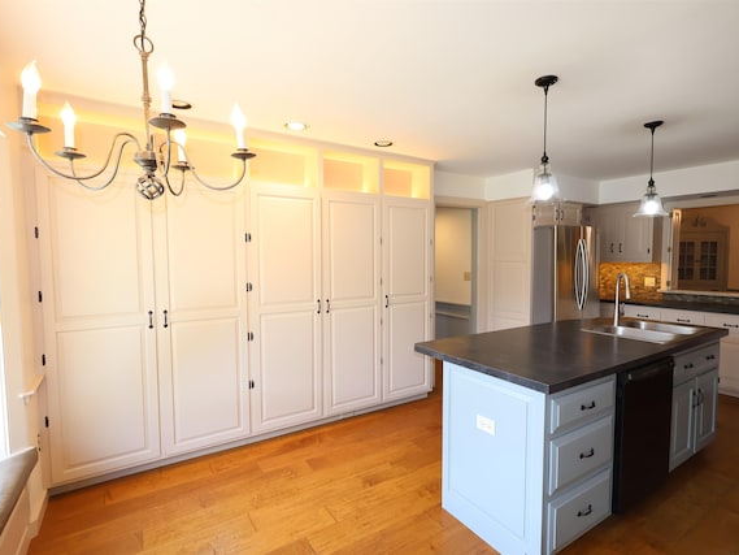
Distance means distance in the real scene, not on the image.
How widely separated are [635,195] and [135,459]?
555 centimetres

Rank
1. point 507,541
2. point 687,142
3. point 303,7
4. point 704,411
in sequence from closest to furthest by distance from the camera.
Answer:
point 303,7
point 507,541
point 704,411
point 687,142

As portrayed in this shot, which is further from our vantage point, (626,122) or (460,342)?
(626,122)

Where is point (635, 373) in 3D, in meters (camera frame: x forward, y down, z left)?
(2.06, 0.50, -1.38)

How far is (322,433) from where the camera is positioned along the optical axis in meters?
3.33

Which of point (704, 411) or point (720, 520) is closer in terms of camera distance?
point (720, 520)

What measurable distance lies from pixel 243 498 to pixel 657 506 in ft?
7.91

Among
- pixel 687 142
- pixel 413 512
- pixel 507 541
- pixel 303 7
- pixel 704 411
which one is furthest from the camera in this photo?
pixel 687 142

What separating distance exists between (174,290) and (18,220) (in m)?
0.89

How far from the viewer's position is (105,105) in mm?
2496

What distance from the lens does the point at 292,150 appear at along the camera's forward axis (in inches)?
132

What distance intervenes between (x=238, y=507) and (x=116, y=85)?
2.49 metres

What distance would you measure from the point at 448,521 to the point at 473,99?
8.00 feet

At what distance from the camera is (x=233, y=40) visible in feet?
5.90

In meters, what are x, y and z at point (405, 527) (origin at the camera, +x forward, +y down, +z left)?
(2.15, 1.34, -0.20)

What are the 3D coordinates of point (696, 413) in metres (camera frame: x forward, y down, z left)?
(2.62, 0.90, -2.17)

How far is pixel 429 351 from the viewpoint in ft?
7.21

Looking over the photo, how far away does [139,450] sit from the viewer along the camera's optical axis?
2.70 meters

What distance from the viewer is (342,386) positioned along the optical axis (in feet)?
11.5

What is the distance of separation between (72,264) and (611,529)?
11.1 feet

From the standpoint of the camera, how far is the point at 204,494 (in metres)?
2.48

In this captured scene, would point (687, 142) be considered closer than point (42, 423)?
No

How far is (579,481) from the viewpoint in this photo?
6.30ft
